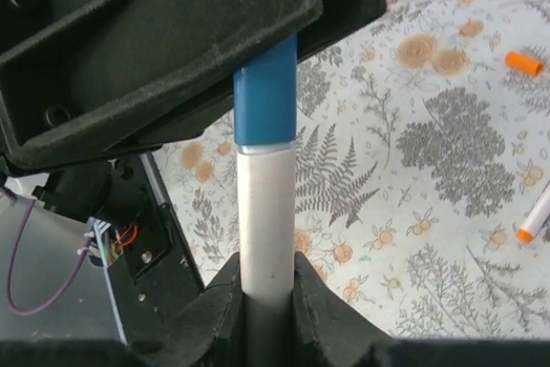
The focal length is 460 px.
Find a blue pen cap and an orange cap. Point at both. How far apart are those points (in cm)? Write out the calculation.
Blue pen cap: pixel (266, 77), depth ≈ 8.5 cm
Orange cap: pixel (519, 61), depth ≈ 39.4 cm
Gap in the image plane ≈ 23.9 cm
Depth gap = 39.4 - 8.5 = 30.9 cm
Distance = √(gap in the image plane² + depth gap²) = √(23.9² + 30.9²) = 39.1 cm
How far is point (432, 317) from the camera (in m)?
0.37
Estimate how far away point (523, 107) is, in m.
0.39
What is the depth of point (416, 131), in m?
0.43
